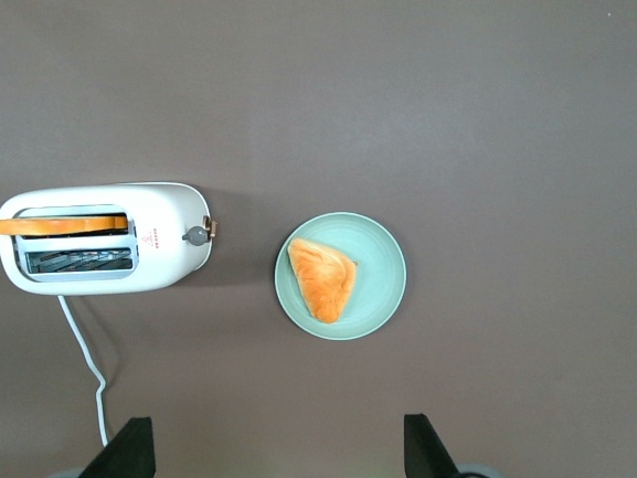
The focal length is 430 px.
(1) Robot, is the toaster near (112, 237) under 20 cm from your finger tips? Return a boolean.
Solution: False
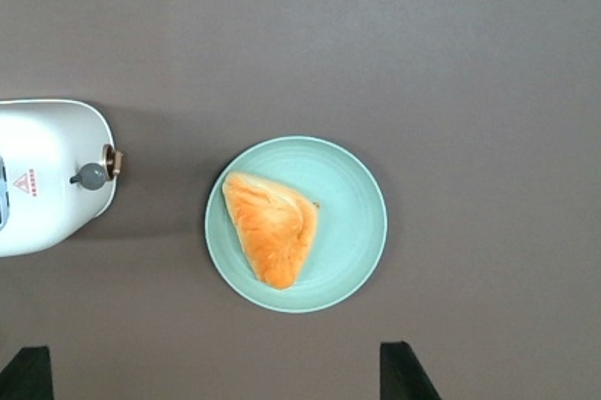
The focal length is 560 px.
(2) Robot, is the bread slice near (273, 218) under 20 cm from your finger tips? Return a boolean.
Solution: False
